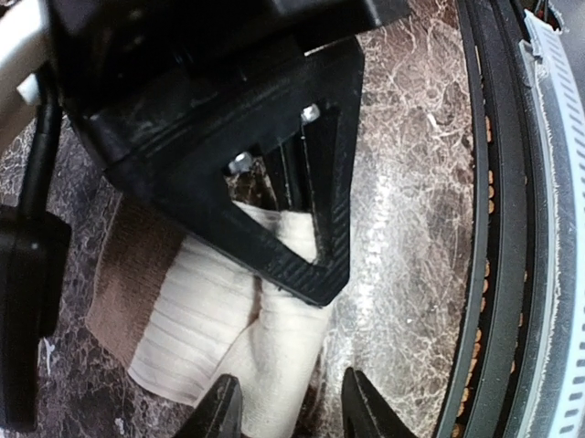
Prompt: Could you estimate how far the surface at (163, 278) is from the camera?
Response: 4.1 inches.

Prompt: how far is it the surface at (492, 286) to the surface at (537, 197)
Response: 2.6 inches.

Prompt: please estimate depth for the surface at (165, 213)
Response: 2.0 inches.

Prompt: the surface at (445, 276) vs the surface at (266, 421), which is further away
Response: The surface at (445, 276).

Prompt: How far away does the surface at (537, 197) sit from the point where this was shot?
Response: 5.6 inches.

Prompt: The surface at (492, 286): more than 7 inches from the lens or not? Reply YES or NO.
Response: NO.

